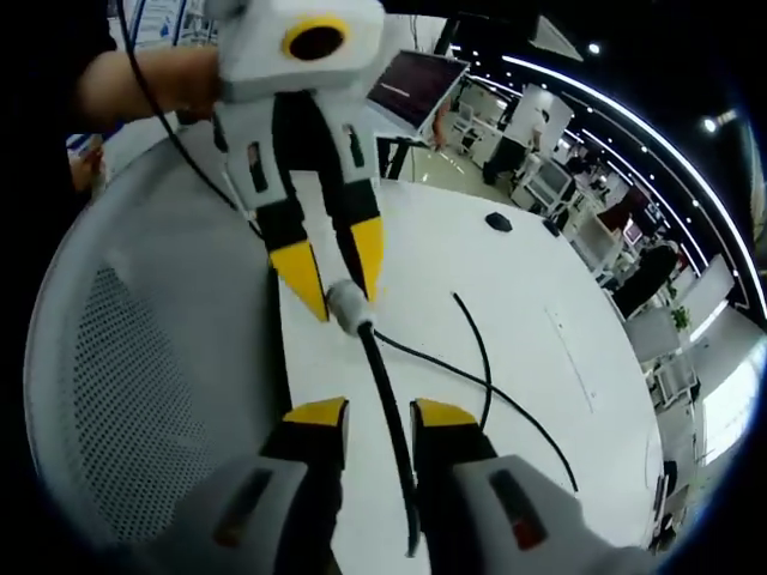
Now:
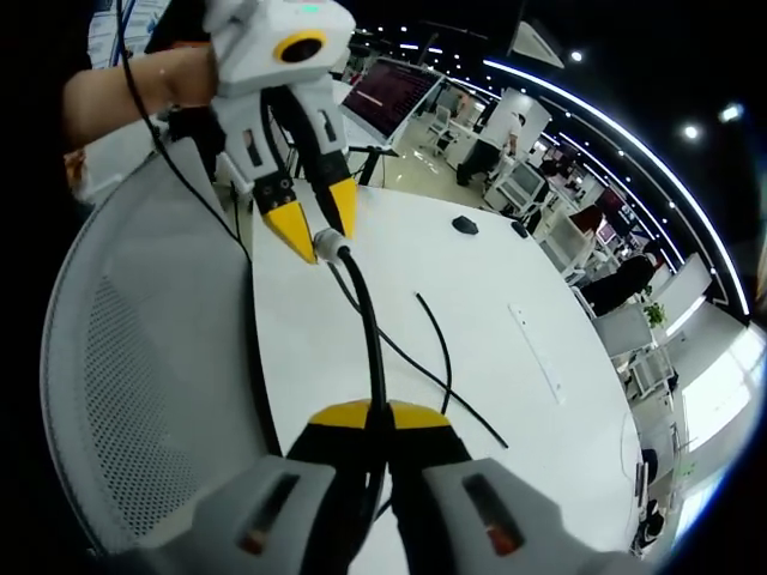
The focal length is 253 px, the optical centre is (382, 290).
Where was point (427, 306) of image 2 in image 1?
[464, 306]
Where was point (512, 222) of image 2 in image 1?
[543, 220]
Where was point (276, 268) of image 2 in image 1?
hidden
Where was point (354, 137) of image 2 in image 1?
[382, 128]
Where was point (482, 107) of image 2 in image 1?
[504, 104]
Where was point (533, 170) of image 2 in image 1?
[560, 168]
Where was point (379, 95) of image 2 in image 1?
[405, 86]
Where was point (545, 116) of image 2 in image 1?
[568, 113]
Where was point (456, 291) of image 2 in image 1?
[493, 291]
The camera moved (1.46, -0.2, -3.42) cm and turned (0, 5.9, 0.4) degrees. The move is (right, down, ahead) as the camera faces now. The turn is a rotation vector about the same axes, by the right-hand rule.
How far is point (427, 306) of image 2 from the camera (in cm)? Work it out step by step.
Match in image 1: (464, 306)
Lens distortion: small
Corrected for the turn = (464, 306) rotated by (0, -5.9, -0.4) degrees = (436, 305)
Parallax in x = 436 - 427 = 9 px, too small to triangulate
Estimated depth ≈ 47.5 cm
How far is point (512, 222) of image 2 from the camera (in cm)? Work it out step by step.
Match in image 1: (543, 220)
Lens distortion: too large to triangulate
Estimated depth ≈ 105.8 cm
